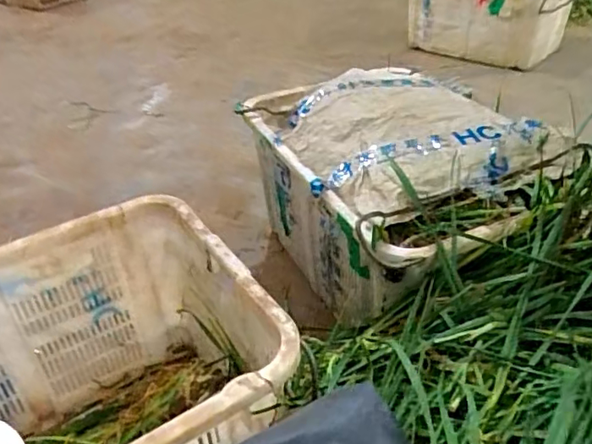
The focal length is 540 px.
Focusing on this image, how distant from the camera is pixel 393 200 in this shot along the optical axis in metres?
0.86

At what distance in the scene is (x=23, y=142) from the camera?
5.531 ft

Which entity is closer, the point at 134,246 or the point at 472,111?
the point at 134,246

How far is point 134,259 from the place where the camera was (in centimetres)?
94.1

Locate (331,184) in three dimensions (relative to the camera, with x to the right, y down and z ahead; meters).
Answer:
(0.062, -0.065, 0.950)

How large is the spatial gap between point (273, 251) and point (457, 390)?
2.395ft

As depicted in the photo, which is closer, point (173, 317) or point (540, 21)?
point (173, 317)

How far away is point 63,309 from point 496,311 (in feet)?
2.24

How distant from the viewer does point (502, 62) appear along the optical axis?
2142mm

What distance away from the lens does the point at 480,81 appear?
195.6 cm

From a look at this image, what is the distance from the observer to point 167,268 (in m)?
0.97

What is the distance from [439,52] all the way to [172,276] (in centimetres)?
156.1

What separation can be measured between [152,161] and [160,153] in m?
0.05

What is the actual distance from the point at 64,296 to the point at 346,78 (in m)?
0.70

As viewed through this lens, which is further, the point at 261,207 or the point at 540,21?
the point at 540,21

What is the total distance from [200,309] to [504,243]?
0.52 m

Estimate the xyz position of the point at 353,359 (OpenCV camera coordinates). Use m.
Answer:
(0.081, 0.195, 0.773)

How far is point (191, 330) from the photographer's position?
1054 millimetres

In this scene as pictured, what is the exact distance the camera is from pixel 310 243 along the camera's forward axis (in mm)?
1068

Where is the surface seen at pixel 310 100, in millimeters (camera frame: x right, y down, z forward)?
(31, -255, 1135)

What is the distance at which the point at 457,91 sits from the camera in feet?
3.73

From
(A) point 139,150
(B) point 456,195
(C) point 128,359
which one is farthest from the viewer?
(A) point 139,150

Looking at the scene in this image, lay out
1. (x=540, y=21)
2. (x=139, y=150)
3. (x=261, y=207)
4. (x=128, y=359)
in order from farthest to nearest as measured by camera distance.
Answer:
(x=540, y=21) → (x=139, y=150) → (x=261, y=207) → (x=128, y=359)
